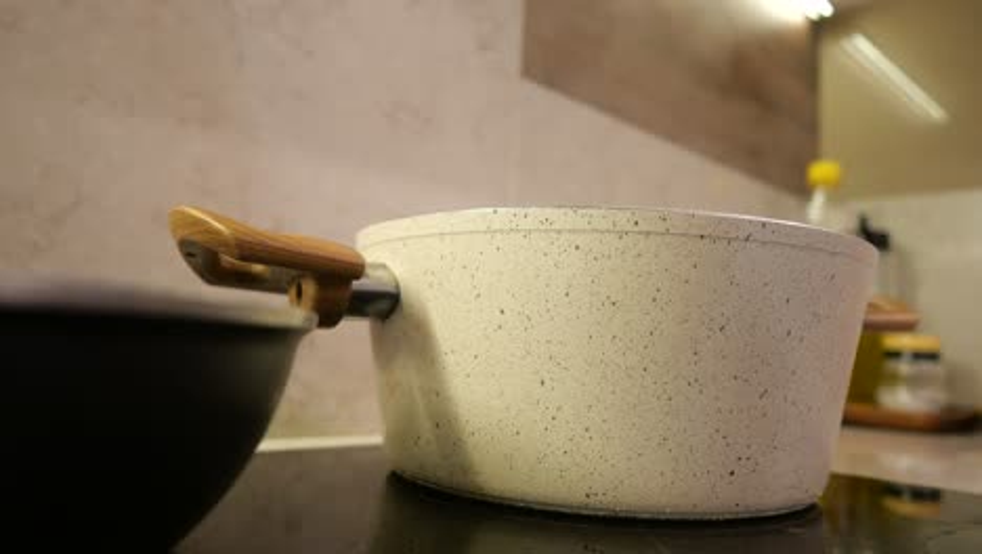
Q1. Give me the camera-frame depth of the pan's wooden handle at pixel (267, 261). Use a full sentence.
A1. Measured from the camera, the pan's wooden handle at pixel (267, 261) is 17.9 inches away.

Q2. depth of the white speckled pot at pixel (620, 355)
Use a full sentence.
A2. The camera depth at the white speckled pot at pixel (620, 355) is 18.5 inches.

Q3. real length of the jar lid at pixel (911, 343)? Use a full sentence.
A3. Lengthwise, the jar lid at pixel (911, 343) comes in at around 2.3 inches.

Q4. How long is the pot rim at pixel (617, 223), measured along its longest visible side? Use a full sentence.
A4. The maximum extent of the pot rim at pixel (617, 223) is roughly 9.5 inches.

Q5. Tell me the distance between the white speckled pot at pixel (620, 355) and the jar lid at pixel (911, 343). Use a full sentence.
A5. From the white speckled pot at pixel (620, 355) to the jar lid at pixel (911, 343) it is 28.0 inches.

